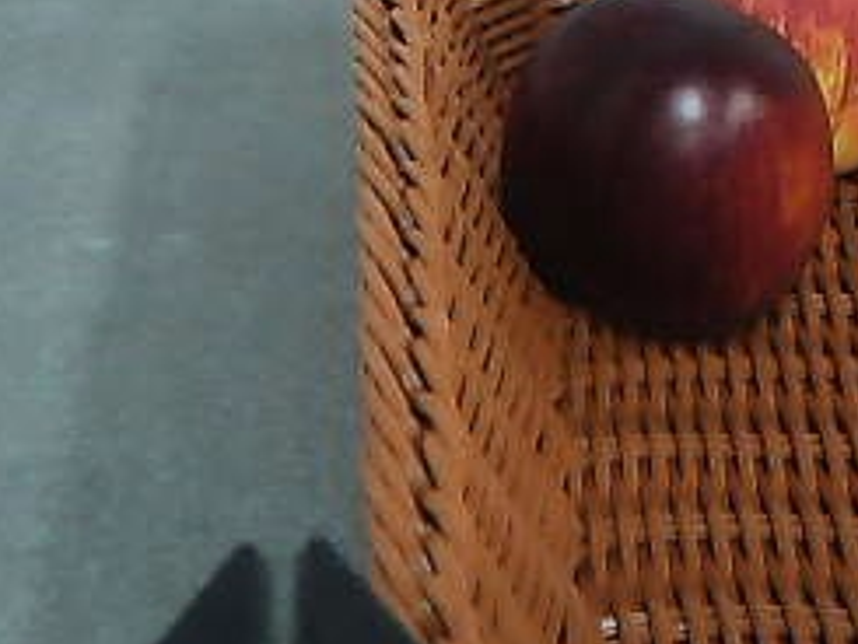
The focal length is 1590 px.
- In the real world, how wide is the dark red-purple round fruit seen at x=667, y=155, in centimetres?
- Looks like 6.4 centimetres.
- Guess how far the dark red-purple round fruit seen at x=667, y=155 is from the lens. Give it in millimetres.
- It's 289 millimetres away.
